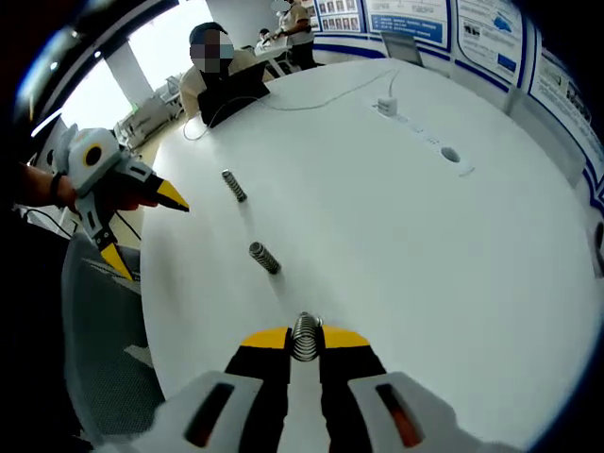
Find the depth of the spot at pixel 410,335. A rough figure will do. approximately 0.16m
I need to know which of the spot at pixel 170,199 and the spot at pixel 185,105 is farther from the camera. the spot at pixel 185,105
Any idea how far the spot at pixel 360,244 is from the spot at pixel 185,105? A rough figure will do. approximately 0.98m
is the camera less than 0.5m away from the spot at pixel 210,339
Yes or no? yes
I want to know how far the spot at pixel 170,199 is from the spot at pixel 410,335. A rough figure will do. approximately 0.30m
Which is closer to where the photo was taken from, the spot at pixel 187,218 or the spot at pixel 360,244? the spot at pixel 360,244
